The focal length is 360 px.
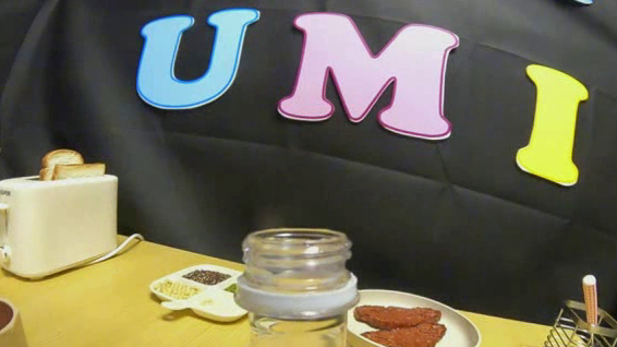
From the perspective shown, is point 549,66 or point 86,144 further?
point 86,144

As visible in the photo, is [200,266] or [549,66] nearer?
[200,266]

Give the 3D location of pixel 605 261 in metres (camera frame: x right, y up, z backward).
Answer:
(0.666, -0.160, -0.574)

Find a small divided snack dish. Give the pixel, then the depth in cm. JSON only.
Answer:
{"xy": [202, 287], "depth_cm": 42.5}

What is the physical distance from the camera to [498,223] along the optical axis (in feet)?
2.060

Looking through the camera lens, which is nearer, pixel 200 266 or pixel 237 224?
pixel 200 266

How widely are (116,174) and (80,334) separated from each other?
584mm

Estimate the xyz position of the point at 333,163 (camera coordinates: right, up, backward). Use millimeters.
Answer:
(47, 24, -693)

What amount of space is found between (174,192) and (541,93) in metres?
0.826

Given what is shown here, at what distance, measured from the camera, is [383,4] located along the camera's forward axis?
703mm

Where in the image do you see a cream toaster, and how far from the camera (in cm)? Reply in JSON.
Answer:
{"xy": [56, 224], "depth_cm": 44.1}

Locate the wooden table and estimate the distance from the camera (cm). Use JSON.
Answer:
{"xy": [86, 338], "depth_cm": 27.0}

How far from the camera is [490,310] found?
2.014ft

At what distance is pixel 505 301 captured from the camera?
0.610 meters

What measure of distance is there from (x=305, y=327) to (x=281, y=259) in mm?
22

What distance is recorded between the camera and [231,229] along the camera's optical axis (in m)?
0.718

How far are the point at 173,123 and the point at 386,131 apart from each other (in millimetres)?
451

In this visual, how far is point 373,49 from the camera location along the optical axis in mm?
696

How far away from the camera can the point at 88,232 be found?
50.6cm

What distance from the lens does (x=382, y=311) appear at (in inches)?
17.19

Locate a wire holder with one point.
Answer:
(579, 346)
